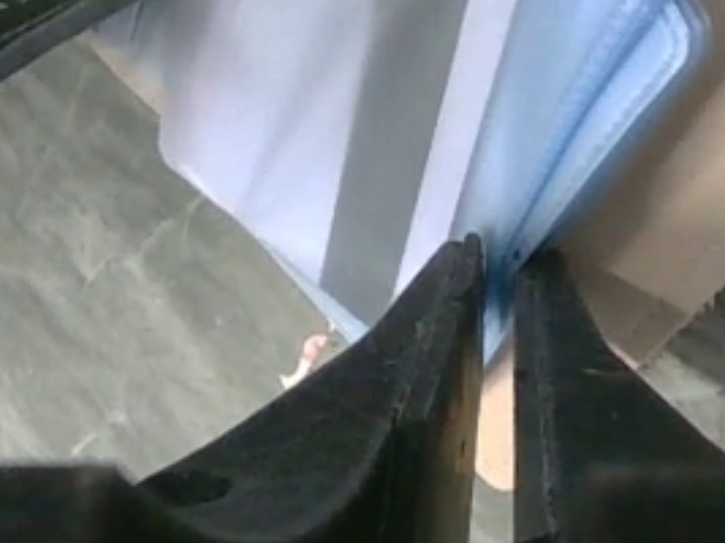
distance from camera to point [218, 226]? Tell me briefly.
About 214 millimetres from the camera.
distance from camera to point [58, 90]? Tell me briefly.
About 234 millimetres from the camera.
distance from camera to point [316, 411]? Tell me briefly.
About 93 millimetres from the camera.
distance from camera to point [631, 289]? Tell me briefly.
About 138 millimetres from the camera.
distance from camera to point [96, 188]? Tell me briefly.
About 241 millimetres from the camera.
